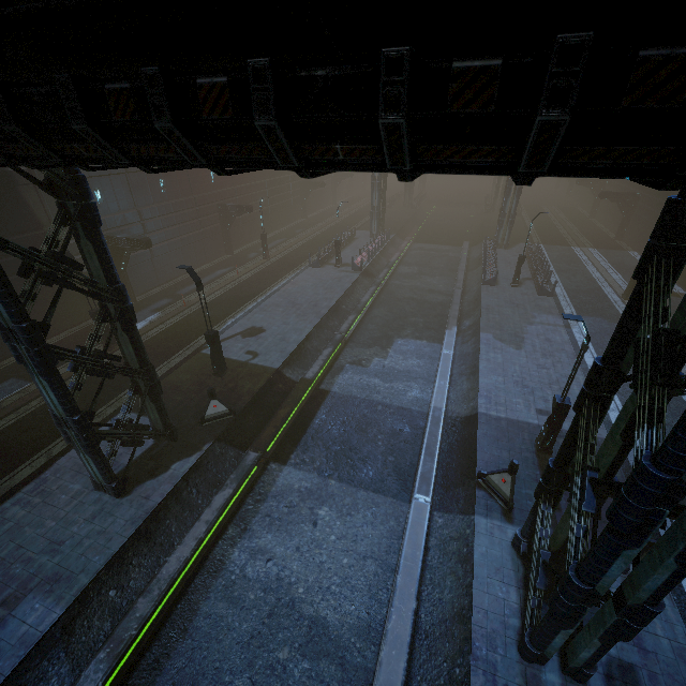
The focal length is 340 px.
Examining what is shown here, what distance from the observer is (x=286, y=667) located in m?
8.79

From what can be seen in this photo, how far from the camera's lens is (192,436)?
14.0 metres

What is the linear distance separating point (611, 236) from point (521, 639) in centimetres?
4609

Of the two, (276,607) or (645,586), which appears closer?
(645,586)

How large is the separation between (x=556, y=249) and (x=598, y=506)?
34.9m

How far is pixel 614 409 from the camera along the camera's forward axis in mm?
15203

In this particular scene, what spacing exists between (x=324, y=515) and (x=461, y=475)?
5384 millimetres

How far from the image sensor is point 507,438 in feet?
45.4

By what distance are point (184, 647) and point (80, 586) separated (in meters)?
3.32

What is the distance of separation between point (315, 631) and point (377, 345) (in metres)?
15.1

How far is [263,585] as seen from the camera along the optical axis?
1038 cm

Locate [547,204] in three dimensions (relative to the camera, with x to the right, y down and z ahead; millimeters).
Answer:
(34342, -23345, 57688)

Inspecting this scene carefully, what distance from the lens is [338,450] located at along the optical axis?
48.4 ft

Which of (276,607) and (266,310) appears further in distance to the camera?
(266,310)

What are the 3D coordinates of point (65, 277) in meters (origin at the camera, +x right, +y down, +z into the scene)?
(-7.23, -1.72, 8.95)

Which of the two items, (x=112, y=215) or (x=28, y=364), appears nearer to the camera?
(x=28, y=364)

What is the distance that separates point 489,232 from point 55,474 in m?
45.0

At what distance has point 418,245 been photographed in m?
41.0

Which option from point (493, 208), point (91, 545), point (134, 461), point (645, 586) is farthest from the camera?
point (493, 208)

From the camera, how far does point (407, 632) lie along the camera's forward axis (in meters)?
8.79

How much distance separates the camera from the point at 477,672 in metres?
7.87

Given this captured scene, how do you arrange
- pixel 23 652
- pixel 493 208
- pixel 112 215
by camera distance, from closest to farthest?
1. pixel 23 652
2. pixel 112 215
3. pixel 493 208

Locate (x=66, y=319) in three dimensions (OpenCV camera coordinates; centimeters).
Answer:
(-1753, -146, 2178)
